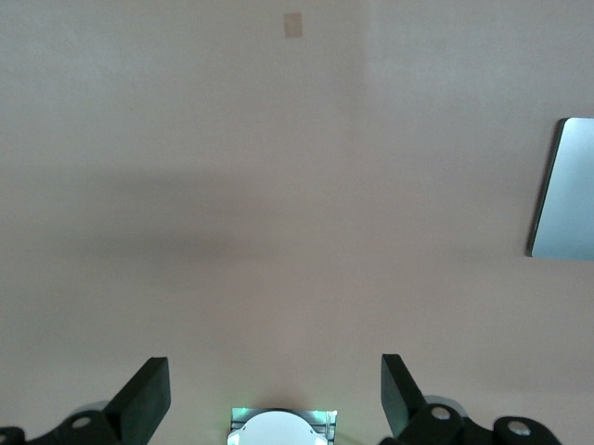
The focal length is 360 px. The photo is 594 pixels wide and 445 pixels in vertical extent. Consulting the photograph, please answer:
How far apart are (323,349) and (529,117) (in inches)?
18.80

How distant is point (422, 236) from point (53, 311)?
2.049ft

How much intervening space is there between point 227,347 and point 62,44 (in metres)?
0.52

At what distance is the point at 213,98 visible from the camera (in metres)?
0.50

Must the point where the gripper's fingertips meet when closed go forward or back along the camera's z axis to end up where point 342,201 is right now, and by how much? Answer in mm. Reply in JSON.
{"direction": "forward", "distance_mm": 376}

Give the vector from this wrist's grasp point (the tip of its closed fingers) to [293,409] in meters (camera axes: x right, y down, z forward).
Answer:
(-0.001, 0.275, 0.495)

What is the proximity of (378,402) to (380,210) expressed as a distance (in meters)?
0.36

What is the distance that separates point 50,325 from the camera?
0.61m

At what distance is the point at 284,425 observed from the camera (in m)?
0.64

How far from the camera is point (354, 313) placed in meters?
0.60

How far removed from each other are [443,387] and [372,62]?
1.830 ft

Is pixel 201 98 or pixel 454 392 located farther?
pixel 454 392

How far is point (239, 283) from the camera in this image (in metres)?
0.58

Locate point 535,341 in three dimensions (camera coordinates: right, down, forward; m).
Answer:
(0.402, 0.197, 0.608)

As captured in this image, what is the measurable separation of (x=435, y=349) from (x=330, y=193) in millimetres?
331

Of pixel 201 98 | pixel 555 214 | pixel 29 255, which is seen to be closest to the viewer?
pixel 201 98

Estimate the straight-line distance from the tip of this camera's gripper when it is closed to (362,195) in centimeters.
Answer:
40.2

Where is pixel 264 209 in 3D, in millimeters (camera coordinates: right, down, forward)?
(-53, -25, 546)

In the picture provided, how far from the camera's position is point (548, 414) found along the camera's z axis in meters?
0.65

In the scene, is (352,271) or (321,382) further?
(321,382)

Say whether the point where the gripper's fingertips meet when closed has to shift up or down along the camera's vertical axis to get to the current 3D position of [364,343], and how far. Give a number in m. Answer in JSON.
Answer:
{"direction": "down", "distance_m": 0.138}

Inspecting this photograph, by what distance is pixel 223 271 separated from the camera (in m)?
0.58

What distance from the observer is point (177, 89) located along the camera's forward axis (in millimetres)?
496

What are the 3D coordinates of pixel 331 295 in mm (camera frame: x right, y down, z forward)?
(52, 112, 588)

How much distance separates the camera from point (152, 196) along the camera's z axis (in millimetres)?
542

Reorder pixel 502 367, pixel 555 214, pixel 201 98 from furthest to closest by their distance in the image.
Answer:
1. pixel 502 367
2. pixel 555 214
3. pixel 201 98

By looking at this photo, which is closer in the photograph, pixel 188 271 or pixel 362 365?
pixel 188 271
